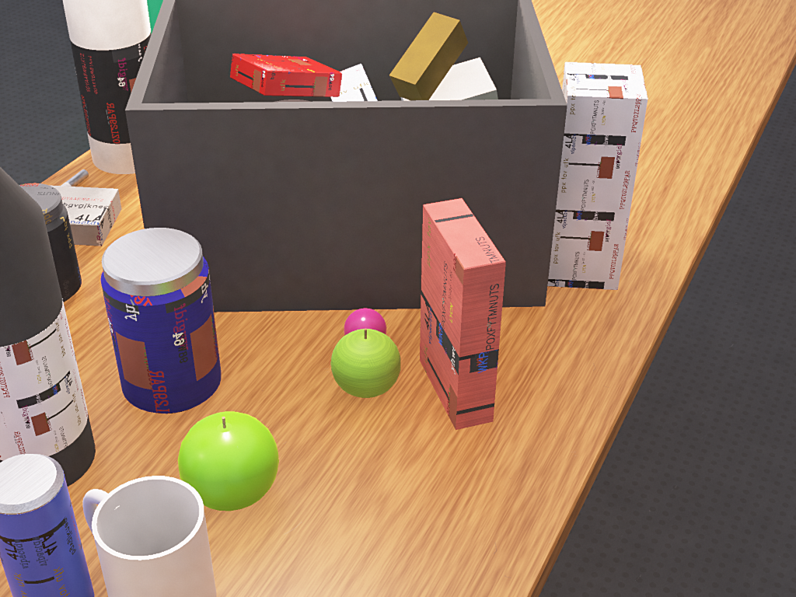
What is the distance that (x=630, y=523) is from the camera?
1748 millimetres

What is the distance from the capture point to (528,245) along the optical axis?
1.041 m

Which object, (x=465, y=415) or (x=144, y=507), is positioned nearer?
(x=144, y=507)

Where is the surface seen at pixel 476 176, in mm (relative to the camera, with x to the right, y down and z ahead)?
(71, -110, 993)

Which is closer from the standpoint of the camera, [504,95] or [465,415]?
[465,415]

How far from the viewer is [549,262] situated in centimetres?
105.4

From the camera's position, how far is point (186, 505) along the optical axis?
30.76 inches

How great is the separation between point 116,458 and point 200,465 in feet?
0.400

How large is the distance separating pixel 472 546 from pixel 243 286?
0.358 m

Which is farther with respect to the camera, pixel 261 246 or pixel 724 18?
pixel 724 18

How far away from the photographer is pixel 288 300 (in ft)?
3.511

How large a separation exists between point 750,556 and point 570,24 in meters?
0.856

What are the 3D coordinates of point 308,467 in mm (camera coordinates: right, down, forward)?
(-74, 140, 910)

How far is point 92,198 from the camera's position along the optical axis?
1.189m

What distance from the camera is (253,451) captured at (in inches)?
32.95

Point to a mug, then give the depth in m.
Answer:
(148,531), 0.803 m

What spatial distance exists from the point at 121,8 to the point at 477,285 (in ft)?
1.838

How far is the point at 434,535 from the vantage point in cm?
85.3

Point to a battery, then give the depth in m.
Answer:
[77,179], 1.257 m
